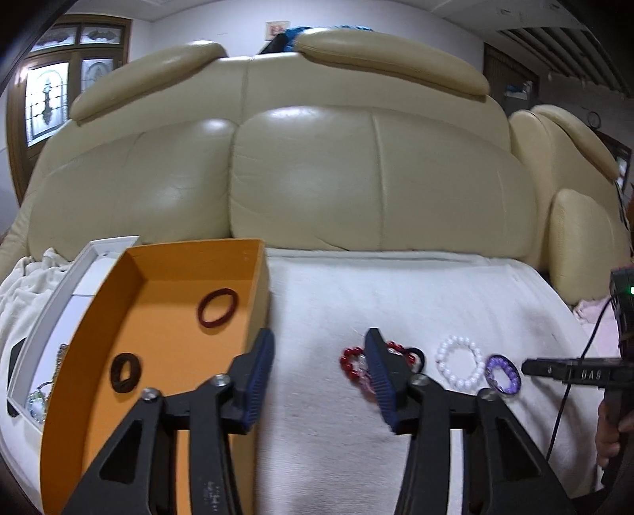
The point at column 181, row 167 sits 353 mm from the camera.
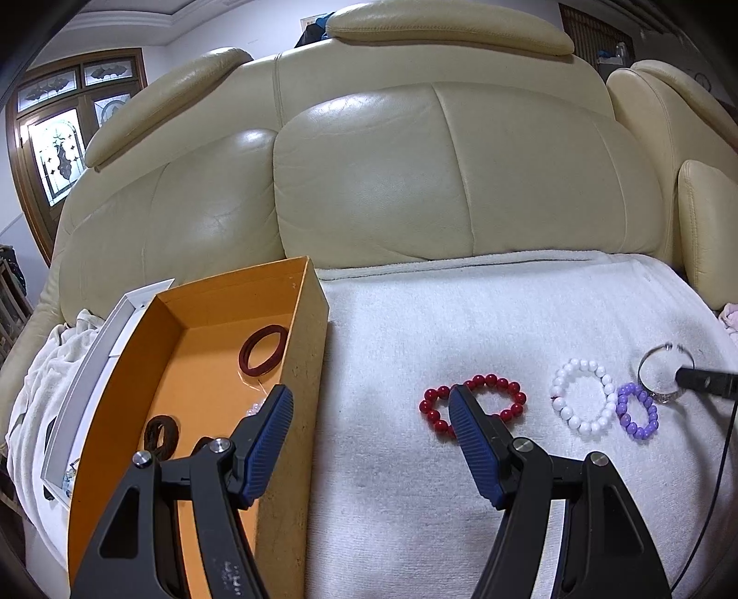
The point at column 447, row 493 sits 140 mm from the camera.
